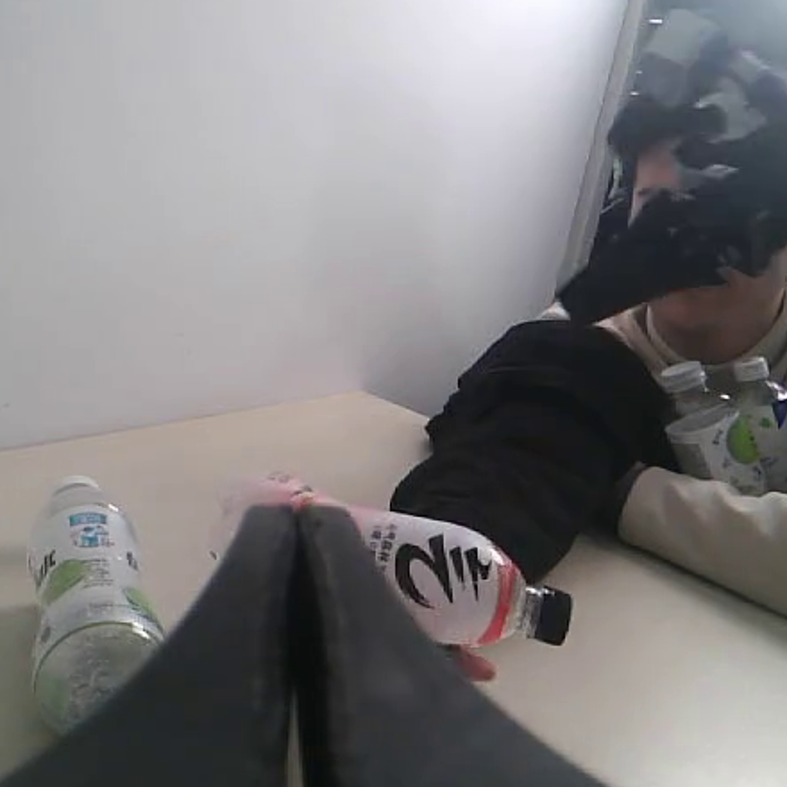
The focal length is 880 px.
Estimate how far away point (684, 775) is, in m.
0.508
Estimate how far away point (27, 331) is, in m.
0.808
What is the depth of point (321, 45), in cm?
93.3
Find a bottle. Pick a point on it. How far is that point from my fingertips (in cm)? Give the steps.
Where the fingertips would meet: pixel (308, 569), depth ~ 12.0 cm
Bottle: pixel (97, 634), depth ~ 45.0 cm
Ahead = object depth - fingertip depth = 45.0 - 12.0 = 33.0 cm
Right of the fingertips ~ -10.2 cm
Down from the fingertips ~ 12.0 cm
Distance = sqrt(ahead**2 + right**2 + down**2) = sqrt(33.0**2 + (-10.2)**2 + 12.0**2) = 36.6 cm
